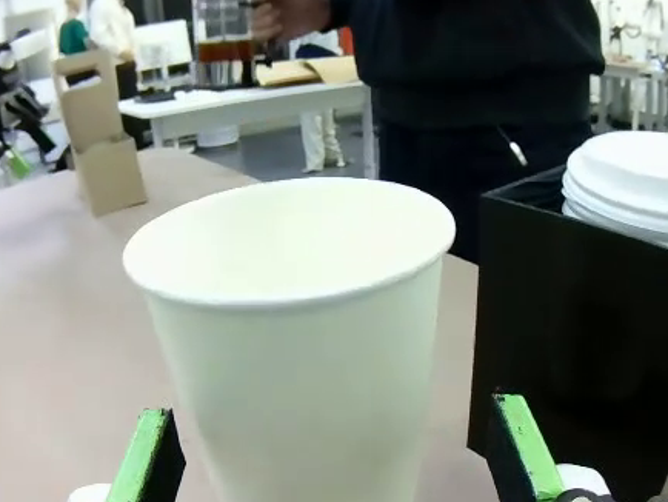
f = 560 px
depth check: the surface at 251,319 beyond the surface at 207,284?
No
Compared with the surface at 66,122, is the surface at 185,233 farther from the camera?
No
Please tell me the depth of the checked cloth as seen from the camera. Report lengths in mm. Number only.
Not visible
